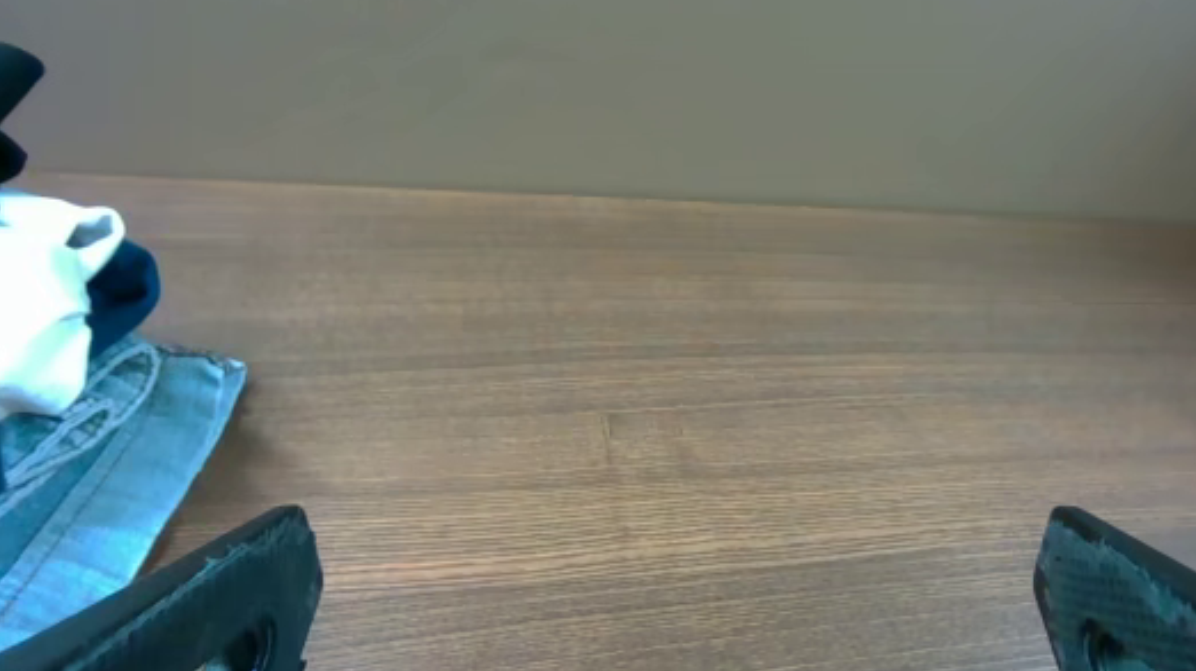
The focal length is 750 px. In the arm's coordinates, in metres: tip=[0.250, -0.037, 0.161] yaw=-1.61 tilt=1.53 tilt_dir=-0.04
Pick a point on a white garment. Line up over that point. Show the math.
White garment: pixel (28, 257)
Where the gripper would land: below the picture
Gap right in the picture ≈ -0.197 m
Gap up in the picture ≈ 0.135 m
Picture right, in the arm's axes = (cos(yaw), sin(yaw)) = (cos(-1.61), sin(-1.61)) = (-0.039, -0.999)
Picture up, in the arm's axes = (-sin(yaw), cos(yaw)) = (0.999, -0.039)
Move = gap right × picture right + gap up × picture up = -0.197 × (-0.039, -0.999) + 0.135 × (0.999, -0.039) = (0.143, 0.192) m
Goal = tip + move = (0.250, -0.037) + (0.143, 0.192) = (0.393, 0.155) m
Length of the move = √(0.143² + 0.192²) = 0.239 m
Lined up before the move (within 0.02 m)? 0.239 ≥ 0.02, so no
